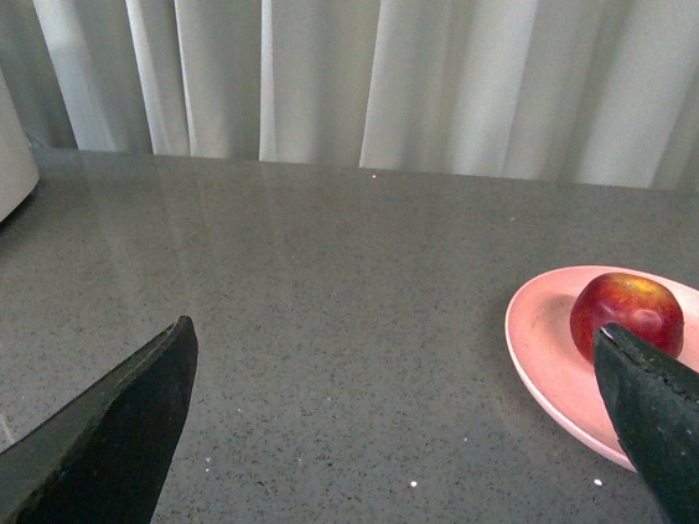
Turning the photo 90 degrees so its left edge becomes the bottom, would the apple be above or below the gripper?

Above

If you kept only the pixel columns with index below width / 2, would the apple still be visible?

No

